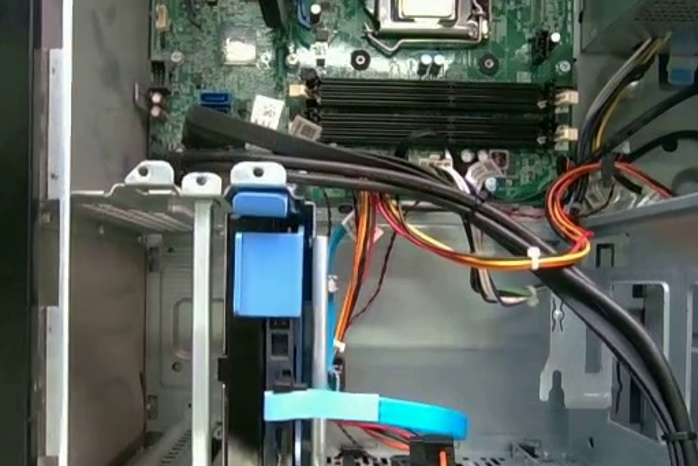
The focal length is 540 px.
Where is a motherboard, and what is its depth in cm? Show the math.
Position in the image: (366, 49)
Edges: (150, 77), (574, 77)
Span in pixels = 574 - 150 = 424 px
True span ~ 24.3 cm
Distance = focal length * true span / span in pixels = 540 * 24.3 / 424 = 30.9 cm
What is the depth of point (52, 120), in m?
0.16
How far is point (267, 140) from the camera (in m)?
0.24
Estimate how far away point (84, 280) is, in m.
0.23
